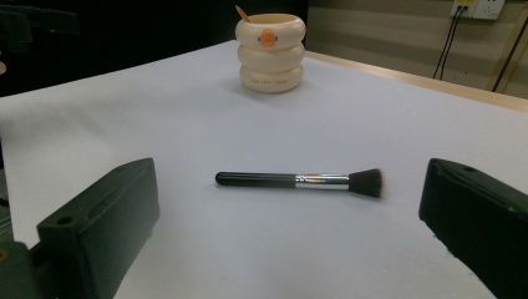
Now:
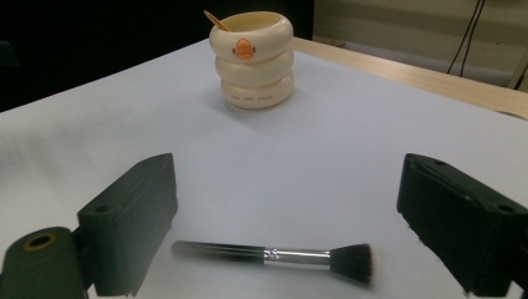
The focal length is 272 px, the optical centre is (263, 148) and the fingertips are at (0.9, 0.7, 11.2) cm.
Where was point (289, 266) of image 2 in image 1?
[315, 187]
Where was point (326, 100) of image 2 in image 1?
[332, 90]
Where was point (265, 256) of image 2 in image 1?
[297, 180]
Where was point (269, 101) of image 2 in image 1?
[283, 86]
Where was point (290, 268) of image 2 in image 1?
[316, 189]
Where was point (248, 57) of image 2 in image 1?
[270, 45]
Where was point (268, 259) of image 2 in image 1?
[299, 182]
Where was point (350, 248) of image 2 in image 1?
[364, 172]
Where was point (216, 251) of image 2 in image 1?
[253, 178]
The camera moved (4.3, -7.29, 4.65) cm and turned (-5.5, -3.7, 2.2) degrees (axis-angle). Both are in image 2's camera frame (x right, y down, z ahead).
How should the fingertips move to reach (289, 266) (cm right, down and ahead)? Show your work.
Same point in image 1: (315, 187)
Lens distortion: small
With the camera's turn undone = (315, 187) rotated by (5.5, 3.7, -2.2) degrees = (334, 159)
Parallax in y = 159 - 266 = -107 px
Pixels from centre = 159 - 148 = 11 px
Depth = (focal length * move down - pixels from centre * move ahead) / parallax = (272 * (-7.29) - 11 * 4.65) / (-107) = (-1982.88 - 51.15) / (-107) = -2034.03 / (-107) = 19.0 cm
Right of the camera = (x - centre x) * depth / focal length = (289 - 263) * 19.0 / 272 = 1.8 cm
Down from the camera = (y - centre y) * depth / focal length = (266 - 148) * 19.0 / 272 = 8.2 cm
From the fingertips = (right, down, depth) - fingertips = (1.8, 8.2, 19.0) - (0.9, 0.7, 11.2) = (0.9, 7.5, 7.8) cm
Is that point where the fingertips would close? no
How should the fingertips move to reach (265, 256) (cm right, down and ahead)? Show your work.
Same point in image 1: (297, 180)
Lens distortion: small
With the camera's turn undone = (297, 180) rotated by (5.5, 3.7, -2.2) degrees = (315, 152)
Parallax in y = 152 - 256 = -104 px
Pixels from centre = 152 - 148 = 4 px
Depth = (focal length * move down - pixels from centre * move ahead) / parallax = (272 * (-7.29) - 4 * 4.65) / (-104) = (-1982.88 - 18.6) / (-104) = -2001.48 / (-104) = 19.2 cm
Right of the camera = (x - centre x) * depth / focal length = (265 - 263) * 19.2 / 272 = 0.1 cm
Down from the camera = (y - centre y) * depth / focal length = (256 - 148) * 19.2 / 272 = 7.6 cm
From the fingertips = (right, down, depth) - fingertips = (0.1, 7.6, 19.2) - (0.9, 0.7, 11.2) = (-0.8, 6.9, 8.0) cm
Is that point where the fingertips would close? no
